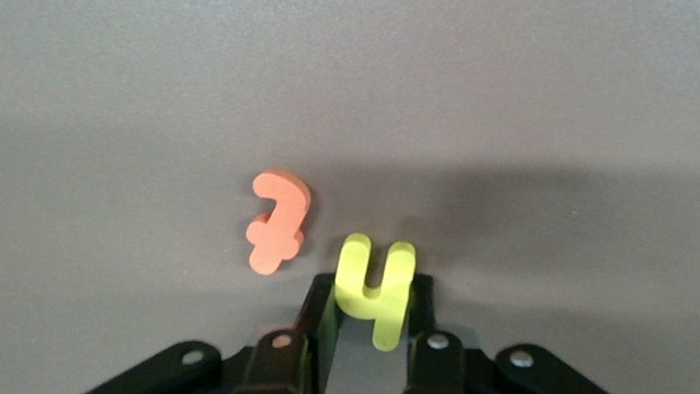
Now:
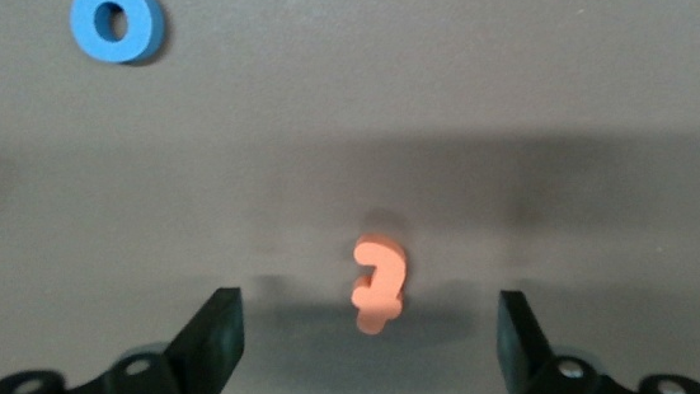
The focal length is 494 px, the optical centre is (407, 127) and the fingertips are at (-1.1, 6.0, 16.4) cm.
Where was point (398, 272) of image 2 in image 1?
[299, 209]
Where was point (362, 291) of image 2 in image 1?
[258, 226]
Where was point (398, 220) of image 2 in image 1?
[312, 161]
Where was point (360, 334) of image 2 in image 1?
[251, 273]
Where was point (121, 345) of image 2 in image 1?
out of view
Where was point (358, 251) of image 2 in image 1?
[258, 181]
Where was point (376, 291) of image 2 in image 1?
[273, 228]
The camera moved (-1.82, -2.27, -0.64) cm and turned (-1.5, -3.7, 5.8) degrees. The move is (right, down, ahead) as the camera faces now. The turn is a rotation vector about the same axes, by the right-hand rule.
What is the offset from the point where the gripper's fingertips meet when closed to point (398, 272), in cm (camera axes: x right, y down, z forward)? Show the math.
In image 1: (299, 209)
Lens distortion: small
With the camera's turn undone = (299, 209) rotated by (1.5, 3.7, -5.8) degrees = (340, 204)
Shift in y = 204 - 272 = -68 px
Pixels from centre = 204 - 127 = 77 px
Depth = (focal length * move down - pixels from centre * move ahead) / shift = (494 * (-2.27) - 77 * (-0.64)) / (-68) = (-1121.38 - (-49.28)) / (-68) = -1072.1 / (-68) = 15.8 cm
Right of the camera = (x - centre x) * depth / focal length = (398 - 407) * 15.8 / 494 = -0.3 cm
Down from the camera = (y - centre y) * depth / focal length = (272 - 127) * 15.8 / 494 = 4.6 cm
From the fingertips = (right, down, depth) - fingertips = (-0.3, 4.6, 15.8) - (-1.1, 6.0, 16.4) = (0.8, -1.4, -0.6) cm
Would closing now pinch that exact spot? maybe
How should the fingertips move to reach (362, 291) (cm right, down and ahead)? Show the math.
In image 1: (258, 226)
Lens distortion: small
With the camera's turn undone = (258, 226) rotated by (1.5, 3.7, -5.8) degrees = (303, 224)
Shift in y = 224 - 291 = -67 px
Pixels from centre = 224 - 127 = 97 px
Depth = (focal length * move down - pixels from centre * move ahead) / shift = (494 * (-2.27) - 97 * (-0.64)) / (-67) = (-1121.38 - (-62.08)) / (-67) = -1059.3 / (-67) = 15.8 cm
Right of the camera = (x - centre x) * depth / focal length = (362 - 407) * 15.8 / 494 = -1.4 cm
Down from the camera = (y - centre y) * depth / focal length = (291 - 127) * 15.8 / 494 = 5.2 cm
From the fingertips = (right, down, depth) - fingertips = (-1.4, 5.2, 15.8) - (-1.1, 6.0, 16.4) = (-0.3, -0.8, -0.6) cm
Would closing now pinch that exact spot? yes
